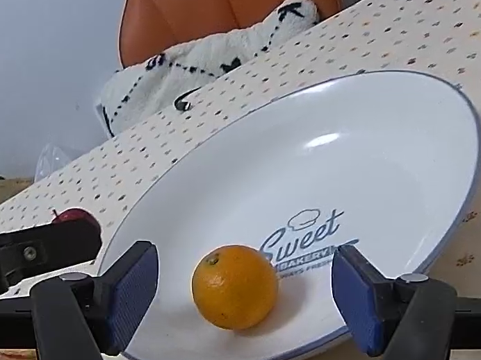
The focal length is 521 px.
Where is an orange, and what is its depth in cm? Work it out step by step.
Position in the image: (235, 286)
Opposite edges: (190, 289), (279, 289)
Span in pixels = 279 - 190 = 89 px
True span ≈ 3.9 cm
Distance from the camera = focal length × true span / span in pixels = 521 × 3.9 / 89 = 22.8 cm
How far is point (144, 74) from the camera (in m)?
0.962
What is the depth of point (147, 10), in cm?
104.7
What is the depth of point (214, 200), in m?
0.320
